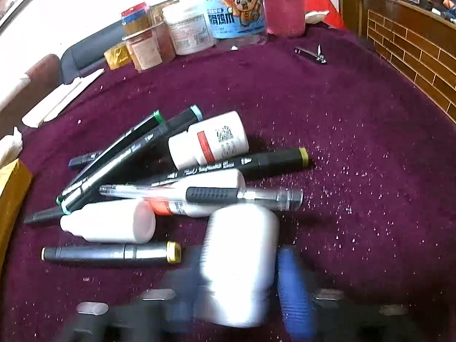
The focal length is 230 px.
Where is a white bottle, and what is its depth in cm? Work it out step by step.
Pixel: (217, 138)
Endpoints: (170, 153), (244, 130)
Apparent size = sqrt((244 - 170)**2 + (153 - 130)**2) = 77 px
True size ~ 5.6 cm
Depth = focal length * true size / apparent size = 230 * 5.6 / 77 = 16.7 cm
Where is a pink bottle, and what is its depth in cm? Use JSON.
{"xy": [282, 11], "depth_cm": 28.2}
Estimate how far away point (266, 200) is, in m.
0.118
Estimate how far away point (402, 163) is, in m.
0.145
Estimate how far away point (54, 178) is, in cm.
22.0
